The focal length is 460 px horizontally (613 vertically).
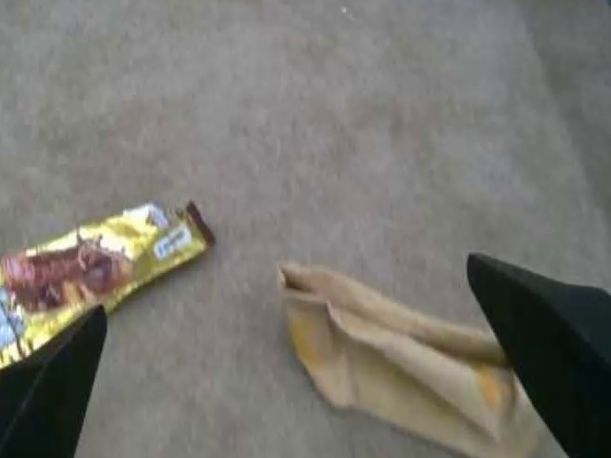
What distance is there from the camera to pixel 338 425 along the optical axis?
312 mm

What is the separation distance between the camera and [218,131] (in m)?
0.46

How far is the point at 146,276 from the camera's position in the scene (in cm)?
34.1

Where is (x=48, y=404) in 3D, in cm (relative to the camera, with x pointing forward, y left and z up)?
(8.7, 5.2, -2.7)

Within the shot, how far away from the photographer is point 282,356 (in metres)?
0.34

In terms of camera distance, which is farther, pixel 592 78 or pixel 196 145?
pixel 592 78

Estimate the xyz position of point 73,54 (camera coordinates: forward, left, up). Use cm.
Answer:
(51.3, 27.7, 15.6)

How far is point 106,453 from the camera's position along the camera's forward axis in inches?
11.01

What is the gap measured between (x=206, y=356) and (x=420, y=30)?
17.99 inches

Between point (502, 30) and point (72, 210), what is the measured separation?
569mm

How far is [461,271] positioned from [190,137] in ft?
0.89

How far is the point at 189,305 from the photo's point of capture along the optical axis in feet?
1.14

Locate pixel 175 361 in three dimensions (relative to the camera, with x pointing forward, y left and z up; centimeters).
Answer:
(32.0, 9.4, -7.1)

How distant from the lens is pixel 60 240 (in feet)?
1.14

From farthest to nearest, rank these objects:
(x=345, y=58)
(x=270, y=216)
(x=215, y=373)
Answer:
(x=345, y=58)
(x=270, y=216)
(x=215, y=373)

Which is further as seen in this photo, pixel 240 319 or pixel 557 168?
pixel 557 168

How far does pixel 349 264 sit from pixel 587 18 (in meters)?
0.53

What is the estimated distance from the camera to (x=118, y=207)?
392 millimetres

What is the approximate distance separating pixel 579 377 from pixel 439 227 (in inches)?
13.28

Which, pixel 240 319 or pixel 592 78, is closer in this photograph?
pixel 240 319

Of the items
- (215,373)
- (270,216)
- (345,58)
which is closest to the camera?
(215,373)

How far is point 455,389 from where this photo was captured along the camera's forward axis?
11.37 inches

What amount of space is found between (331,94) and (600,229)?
0.28 m
